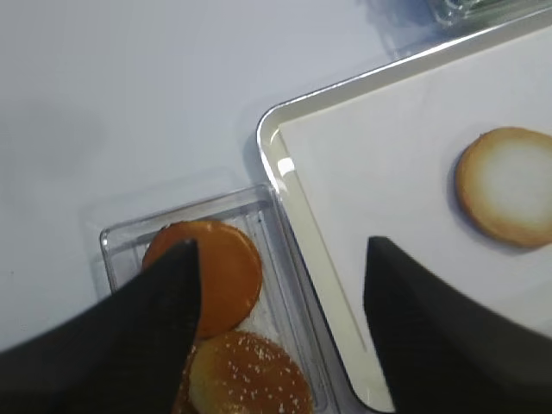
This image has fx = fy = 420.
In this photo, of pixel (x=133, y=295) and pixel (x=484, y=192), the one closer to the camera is pixel (x=133, y=295).
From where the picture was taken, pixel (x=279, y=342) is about 34.2 cm away.
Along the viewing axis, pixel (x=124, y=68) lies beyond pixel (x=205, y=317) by 6.2 cm.
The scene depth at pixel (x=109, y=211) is 36.7 cm.
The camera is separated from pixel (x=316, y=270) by 34.6 cm.
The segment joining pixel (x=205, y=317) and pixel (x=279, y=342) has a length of 6.4 cm.
